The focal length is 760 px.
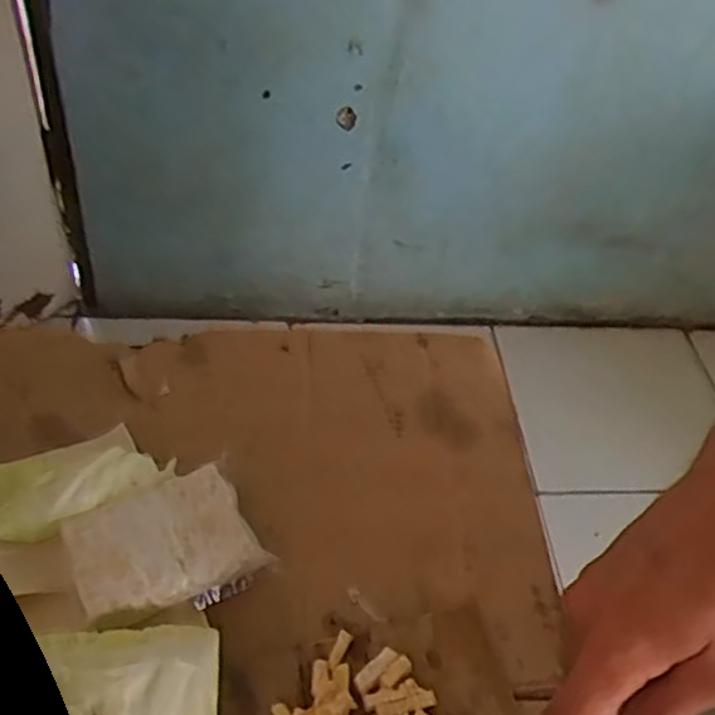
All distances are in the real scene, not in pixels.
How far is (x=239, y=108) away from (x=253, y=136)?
5.1cm

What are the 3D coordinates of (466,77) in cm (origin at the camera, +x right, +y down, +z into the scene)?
(17.0, -43.6, 119.0)

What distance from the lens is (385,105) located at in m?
1.23

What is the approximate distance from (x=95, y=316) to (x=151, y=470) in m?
1.08

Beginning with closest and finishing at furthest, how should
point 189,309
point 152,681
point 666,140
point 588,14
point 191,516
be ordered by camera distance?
point 152,681
point 191,516
point 588,14
point 666,140
point 189,309

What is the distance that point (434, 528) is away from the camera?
0.45m

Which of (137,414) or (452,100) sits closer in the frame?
(137,414)

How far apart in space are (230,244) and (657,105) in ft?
2.44

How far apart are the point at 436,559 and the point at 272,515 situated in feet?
0.33

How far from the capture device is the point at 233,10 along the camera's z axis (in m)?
1.08

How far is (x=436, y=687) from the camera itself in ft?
1.25

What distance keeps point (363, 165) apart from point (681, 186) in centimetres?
54.5

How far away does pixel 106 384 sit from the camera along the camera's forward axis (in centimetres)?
53.4

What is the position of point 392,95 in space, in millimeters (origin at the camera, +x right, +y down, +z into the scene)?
(55, -416, 1210)

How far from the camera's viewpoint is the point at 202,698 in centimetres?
32.5

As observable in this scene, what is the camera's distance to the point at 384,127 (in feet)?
4.09

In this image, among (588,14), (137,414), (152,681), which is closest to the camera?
(152,681)

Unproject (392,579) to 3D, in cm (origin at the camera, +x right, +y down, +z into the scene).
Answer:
(2.0, 12.6, 43.2)

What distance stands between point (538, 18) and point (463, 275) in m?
0.46

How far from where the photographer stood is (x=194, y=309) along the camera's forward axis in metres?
1.45

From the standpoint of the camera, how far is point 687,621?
0.959 feet

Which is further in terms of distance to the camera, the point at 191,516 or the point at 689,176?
the point at 689,176
